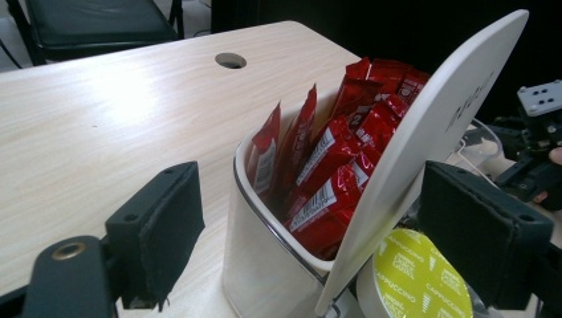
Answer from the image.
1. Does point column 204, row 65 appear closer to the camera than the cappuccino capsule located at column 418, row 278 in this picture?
no
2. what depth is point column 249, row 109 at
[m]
0.378 metres
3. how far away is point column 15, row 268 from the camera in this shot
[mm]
199 millimetres
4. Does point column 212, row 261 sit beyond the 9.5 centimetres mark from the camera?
yes
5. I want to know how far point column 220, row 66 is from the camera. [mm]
432 millimetres
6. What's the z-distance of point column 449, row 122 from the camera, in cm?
9.8 centimetres
